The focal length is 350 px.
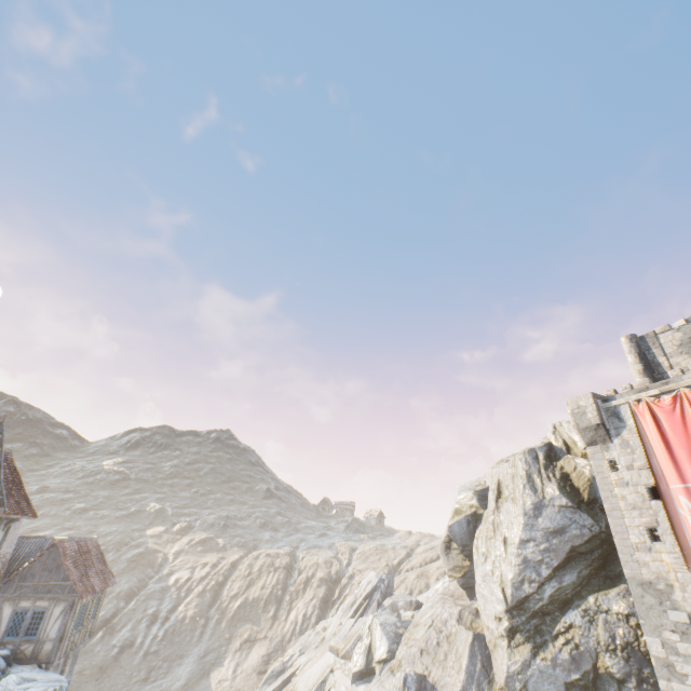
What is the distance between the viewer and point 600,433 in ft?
65.3

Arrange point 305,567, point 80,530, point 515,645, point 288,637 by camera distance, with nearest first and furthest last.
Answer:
1. point 515,645
2. point 288,637
3. point 305,567
4. point 80,530

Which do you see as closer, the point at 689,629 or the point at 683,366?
the point at 689,629

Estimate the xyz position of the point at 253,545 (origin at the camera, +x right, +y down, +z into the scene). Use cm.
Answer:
(-1770, 3840, 6625)

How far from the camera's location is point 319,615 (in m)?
44.7

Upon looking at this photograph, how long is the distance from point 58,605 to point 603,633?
1215 inches

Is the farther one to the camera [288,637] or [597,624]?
[288,637]

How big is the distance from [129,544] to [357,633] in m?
46.5

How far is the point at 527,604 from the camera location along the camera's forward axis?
21141 mm

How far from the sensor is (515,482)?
25.7 meters

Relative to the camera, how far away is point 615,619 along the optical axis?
60.2ft

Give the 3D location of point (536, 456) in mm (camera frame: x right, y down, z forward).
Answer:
(14048, 8158, 25469)

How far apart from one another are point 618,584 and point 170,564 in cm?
6161

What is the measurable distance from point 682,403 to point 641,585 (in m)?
9.14

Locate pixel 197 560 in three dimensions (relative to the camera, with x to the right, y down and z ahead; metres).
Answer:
(-24.87, 36.08, 57.88)

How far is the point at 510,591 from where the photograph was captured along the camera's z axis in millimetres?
21750

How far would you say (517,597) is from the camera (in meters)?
21.4

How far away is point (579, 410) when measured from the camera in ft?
69.1

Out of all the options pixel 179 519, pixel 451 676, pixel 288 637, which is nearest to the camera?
pixel 451 676

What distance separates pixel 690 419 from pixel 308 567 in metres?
56.0

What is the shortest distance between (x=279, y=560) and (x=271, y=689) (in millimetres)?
24423

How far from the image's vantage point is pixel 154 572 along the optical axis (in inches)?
2093

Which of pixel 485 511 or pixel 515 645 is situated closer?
pixel 515 645
